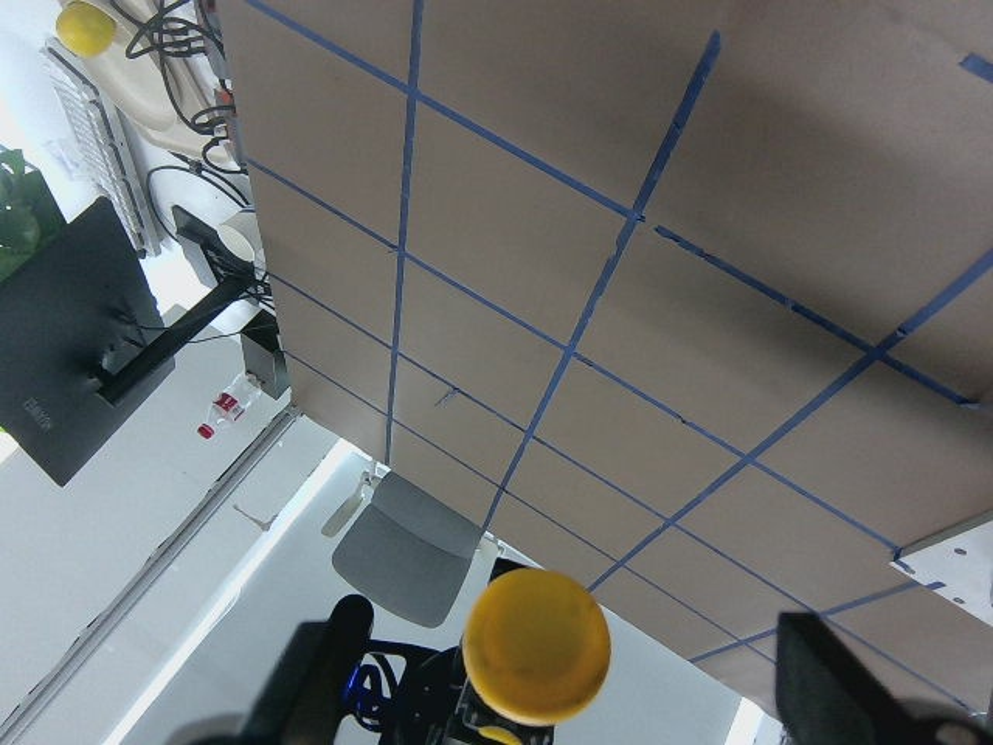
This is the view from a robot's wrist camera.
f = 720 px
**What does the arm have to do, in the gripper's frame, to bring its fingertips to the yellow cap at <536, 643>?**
0.1 centimeters to the left, 2.9 centimeters down, 5.3 centimeters forward

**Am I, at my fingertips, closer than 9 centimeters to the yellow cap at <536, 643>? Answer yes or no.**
yes

